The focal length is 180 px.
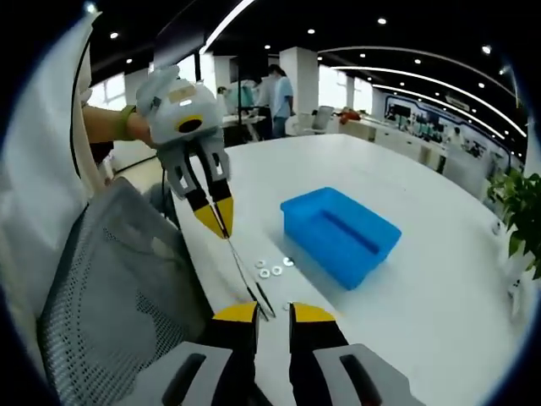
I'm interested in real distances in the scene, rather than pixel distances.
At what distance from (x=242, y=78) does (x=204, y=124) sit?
185.5cm

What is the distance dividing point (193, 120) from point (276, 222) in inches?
9.11

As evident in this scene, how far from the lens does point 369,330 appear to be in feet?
0.525

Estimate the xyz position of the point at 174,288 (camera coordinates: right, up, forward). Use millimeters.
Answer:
(-128, -95, 194)

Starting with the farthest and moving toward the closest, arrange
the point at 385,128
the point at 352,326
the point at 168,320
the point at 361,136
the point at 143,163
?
the point at 143,163, the point at 361,136, the point at 385,128, the point at 352,326, the point at 168,320

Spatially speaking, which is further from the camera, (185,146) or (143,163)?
(143,163)

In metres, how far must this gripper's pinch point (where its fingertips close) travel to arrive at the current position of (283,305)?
0.088

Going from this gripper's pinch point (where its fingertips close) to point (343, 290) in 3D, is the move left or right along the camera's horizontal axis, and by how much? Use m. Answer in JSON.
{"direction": "right", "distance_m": 0.090}

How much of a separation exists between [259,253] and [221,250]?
62 mm

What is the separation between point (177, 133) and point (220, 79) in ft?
14.978

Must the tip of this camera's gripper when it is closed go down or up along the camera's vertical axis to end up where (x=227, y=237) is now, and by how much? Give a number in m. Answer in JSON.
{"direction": "up", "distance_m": 0.036}

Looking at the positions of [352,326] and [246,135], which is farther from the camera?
[246,135]

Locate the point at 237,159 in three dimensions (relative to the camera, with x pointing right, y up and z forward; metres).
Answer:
(-0.130, 0.205, 0.620)

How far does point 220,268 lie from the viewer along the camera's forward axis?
0.243 meters

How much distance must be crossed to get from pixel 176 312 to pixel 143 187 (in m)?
2.757

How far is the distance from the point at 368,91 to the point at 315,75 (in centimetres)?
325.0

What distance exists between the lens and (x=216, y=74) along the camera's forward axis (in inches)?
121.45

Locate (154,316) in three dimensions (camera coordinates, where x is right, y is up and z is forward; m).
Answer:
(-0.123, -0.105, 0.133)

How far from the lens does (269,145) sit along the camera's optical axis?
2.549 feet

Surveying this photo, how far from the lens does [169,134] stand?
0.132 metres

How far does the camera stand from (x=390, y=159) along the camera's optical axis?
70.7cm

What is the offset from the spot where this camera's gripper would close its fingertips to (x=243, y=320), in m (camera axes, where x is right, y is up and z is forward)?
(-0.018, 0.011, -0.050)

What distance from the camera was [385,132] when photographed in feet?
6.708

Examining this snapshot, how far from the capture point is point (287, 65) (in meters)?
2.944

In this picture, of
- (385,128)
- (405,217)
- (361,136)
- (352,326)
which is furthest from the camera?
(361,136)

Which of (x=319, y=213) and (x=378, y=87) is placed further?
(x=378, y=87)

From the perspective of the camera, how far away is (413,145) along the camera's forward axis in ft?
5.713
